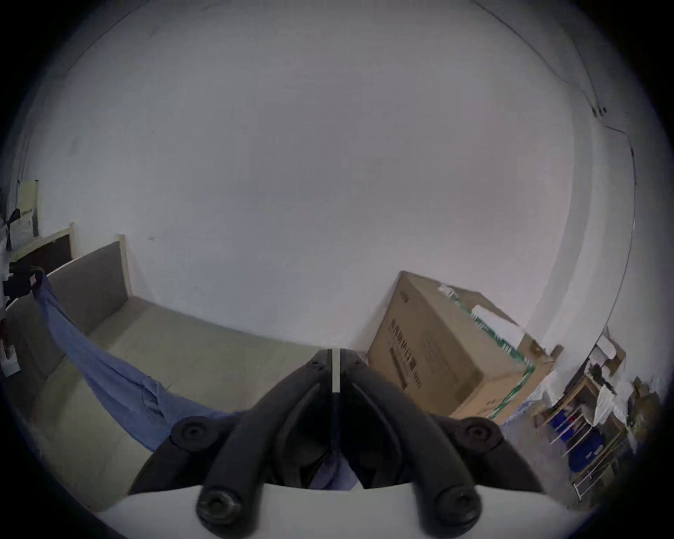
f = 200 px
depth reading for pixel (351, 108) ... 0.605 metres.
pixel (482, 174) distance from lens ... 0.709 metres.
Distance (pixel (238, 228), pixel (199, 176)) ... 0.299 metres.
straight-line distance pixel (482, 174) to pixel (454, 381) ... 0.891 metres.
